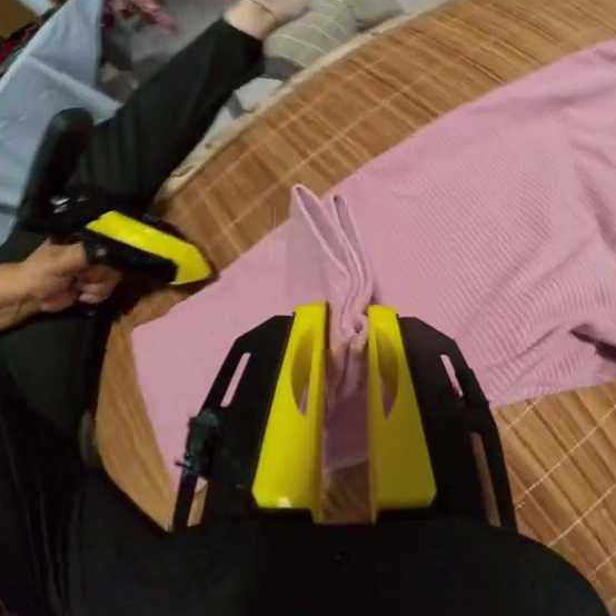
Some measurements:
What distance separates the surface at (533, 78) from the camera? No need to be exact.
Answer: Approx. 25 centimetres.
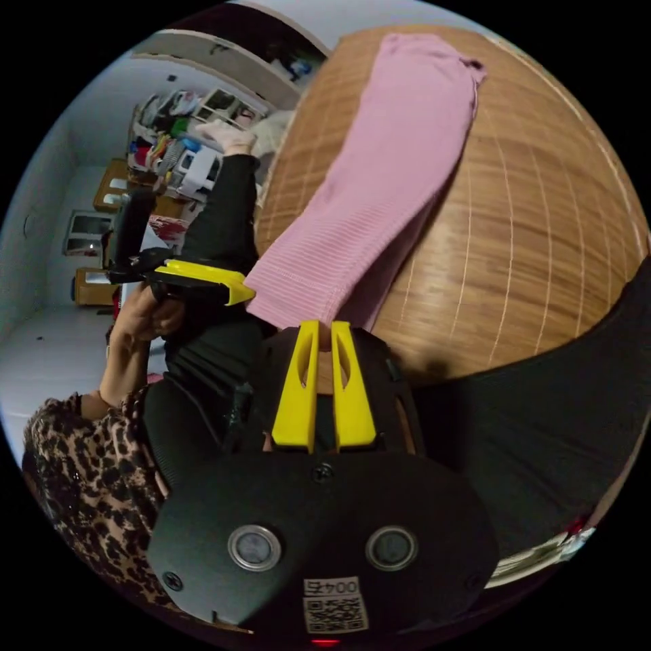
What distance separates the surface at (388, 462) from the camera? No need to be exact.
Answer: Approx. 5 centimetres.
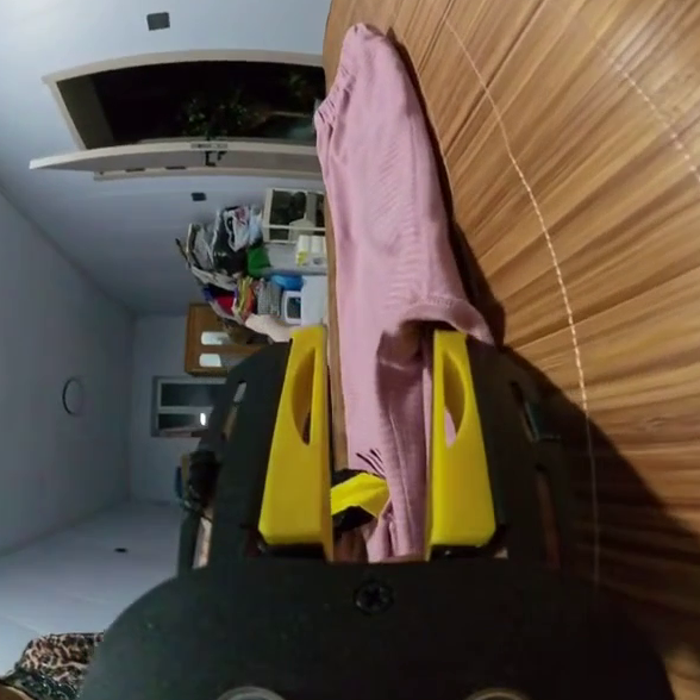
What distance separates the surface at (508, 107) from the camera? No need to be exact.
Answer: Approx. 14 centimetres.
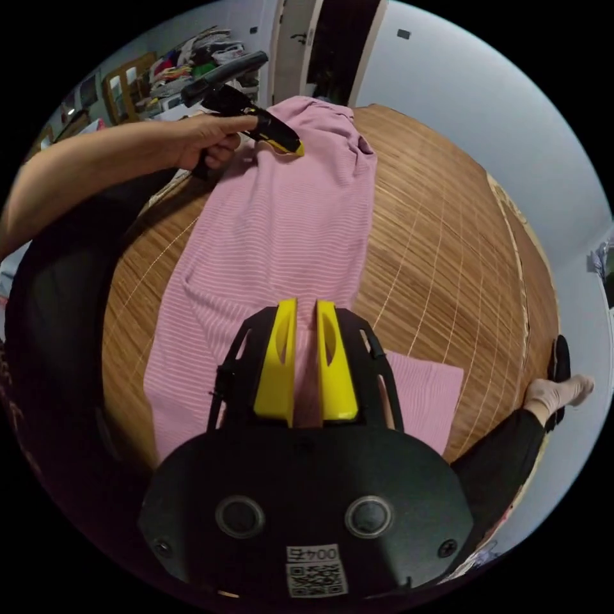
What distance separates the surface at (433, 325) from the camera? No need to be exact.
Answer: Approx. 24 centimetres.
